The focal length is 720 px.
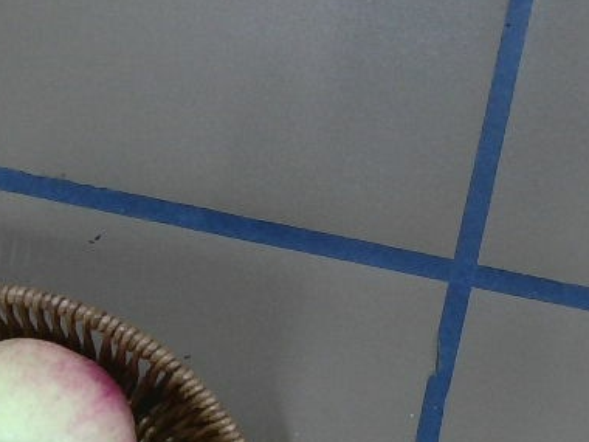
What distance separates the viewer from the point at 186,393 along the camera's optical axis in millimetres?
270

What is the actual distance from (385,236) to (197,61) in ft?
0.364

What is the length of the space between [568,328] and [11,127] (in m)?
0.256

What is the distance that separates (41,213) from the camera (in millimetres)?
318

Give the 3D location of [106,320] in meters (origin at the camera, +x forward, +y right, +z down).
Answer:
(0.271, -0.071, 0.037)

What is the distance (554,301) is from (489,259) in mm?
33

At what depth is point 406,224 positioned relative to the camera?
0.308m

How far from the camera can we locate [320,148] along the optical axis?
0.312 m

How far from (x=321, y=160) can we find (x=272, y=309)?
0.068 m

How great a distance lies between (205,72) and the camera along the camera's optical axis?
31.7cm

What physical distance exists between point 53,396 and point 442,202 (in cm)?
17.2

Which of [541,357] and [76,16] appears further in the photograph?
[76,16]

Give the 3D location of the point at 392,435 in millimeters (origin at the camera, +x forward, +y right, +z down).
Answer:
(303, 42, 92)

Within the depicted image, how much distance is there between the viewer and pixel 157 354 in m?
0.269

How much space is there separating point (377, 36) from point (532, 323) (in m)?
0.141

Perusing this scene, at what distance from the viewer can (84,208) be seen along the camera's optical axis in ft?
1.039

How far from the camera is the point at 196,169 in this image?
315mm

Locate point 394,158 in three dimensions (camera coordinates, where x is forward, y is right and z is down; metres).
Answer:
(0.309, 0.043, -0.027)

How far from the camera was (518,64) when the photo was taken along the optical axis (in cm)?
30.8
